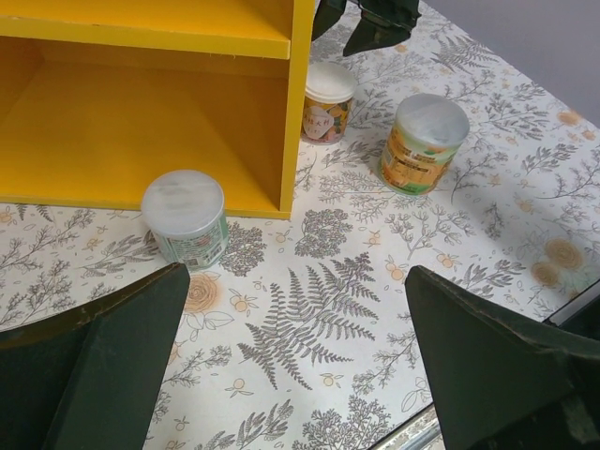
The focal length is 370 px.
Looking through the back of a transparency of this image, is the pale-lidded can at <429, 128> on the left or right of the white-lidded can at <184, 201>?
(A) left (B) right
(A)

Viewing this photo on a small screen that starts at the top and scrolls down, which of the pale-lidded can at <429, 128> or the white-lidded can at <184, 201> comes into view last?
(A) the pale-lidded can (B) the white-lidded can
(B)

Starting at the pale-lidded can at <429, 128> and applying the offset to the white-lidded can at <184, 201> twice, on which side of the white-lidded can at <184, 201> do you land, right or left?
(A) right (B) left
(B)

